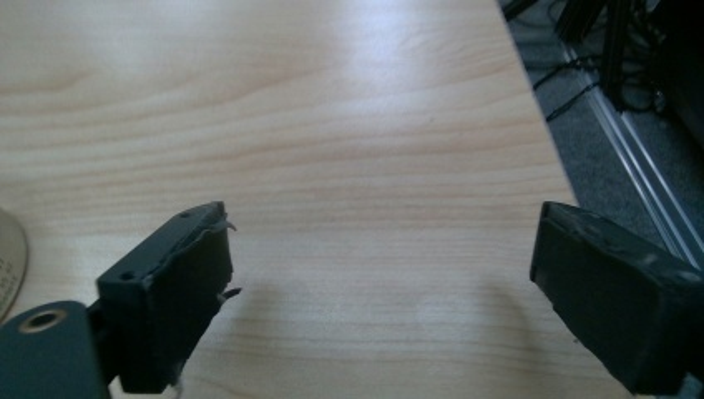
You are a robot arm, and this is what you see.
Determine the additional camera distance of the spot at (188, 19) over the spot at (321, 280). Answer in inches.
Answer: 3.1 inches
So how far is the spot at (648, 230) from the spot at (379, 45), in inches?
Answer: 36.5 inches
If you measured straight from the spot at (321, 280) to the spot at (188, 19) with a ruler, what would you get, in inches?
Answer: 6.3 inches
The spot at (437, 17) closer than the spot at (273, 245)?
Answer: No
